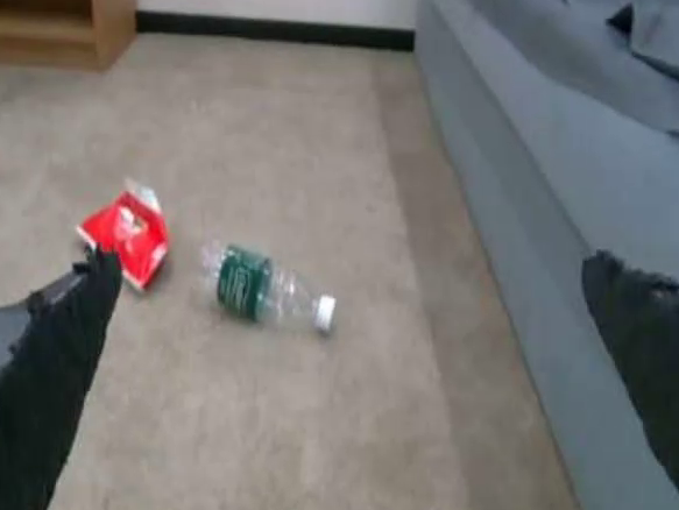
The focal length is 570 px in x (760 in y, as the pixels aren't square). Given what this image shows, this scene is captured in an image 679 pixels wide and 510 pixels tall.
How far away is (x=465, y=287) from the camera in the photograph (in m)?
0.827

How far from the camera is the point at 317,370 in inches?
26.25

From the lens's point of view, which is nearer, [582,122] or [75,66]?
[582,122]

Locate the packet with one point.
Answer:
[127,239]

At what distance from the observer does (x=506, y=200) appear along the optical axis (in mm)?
792

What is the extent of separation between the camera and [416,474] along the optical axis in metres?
0.573

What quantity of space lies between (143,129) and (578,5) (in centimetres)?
82.2

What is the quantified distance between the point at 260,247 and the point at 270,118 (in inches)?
17.14

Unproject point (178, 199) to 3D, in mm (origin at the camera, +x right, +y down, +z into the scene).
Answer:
(-268, -68, 934)

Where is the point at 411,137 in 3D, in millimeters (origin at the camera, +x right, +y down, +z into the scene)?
(152, -185, 1221)

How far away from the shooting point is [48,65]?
1357mm

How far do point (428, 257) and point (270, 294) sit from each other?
0.280 meters

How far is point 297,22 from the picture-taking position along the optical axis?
5.428ft

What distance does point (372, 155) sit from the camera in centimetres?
113.5

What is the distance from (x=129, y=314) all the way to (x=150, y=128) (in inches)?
20.11

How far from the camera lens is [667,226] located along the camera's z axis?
1.363 feet

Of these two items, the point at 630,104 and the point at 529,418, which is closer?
the point at 630,104

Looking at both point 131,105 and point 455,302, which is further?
point 131,105
